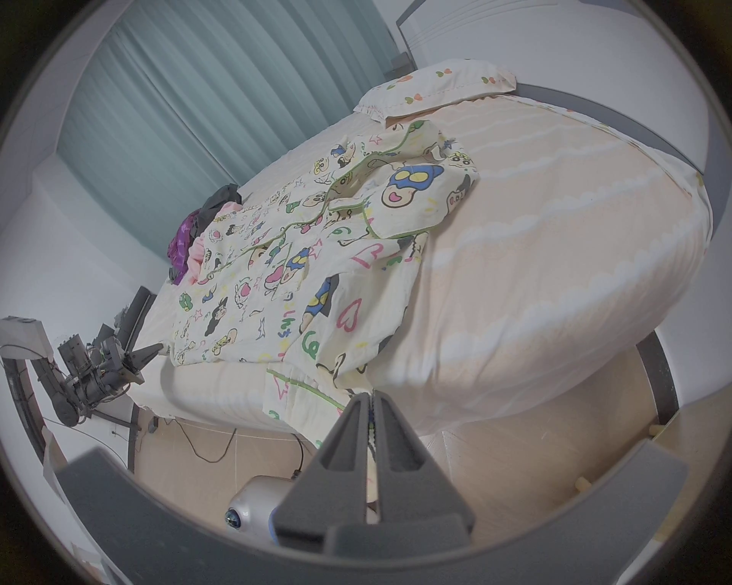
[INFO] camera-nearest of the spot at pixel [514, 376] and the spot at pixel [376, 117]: The spot at pixel [514, 376]
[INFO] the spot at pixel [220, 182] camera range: 1361 mm
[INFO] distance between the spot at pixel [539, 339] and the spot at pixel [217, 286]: 420 mm
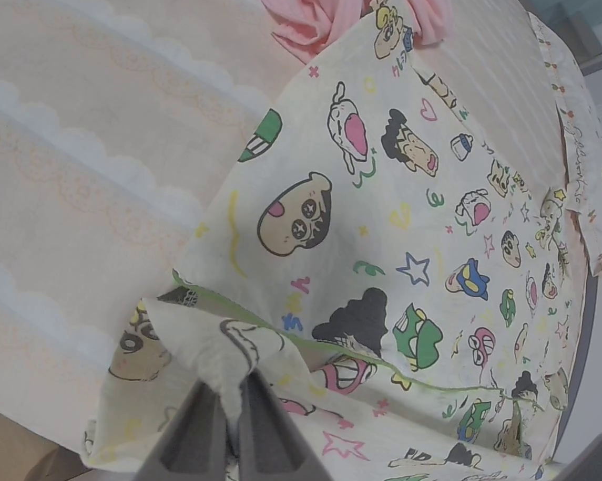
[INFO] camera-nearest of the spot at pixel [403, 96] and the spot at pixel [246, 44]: The spot at pixel [246, 44]
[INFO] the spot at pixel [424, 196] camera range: 206 mm
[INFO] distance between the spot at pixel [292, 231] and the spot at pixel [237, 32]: 131 mm
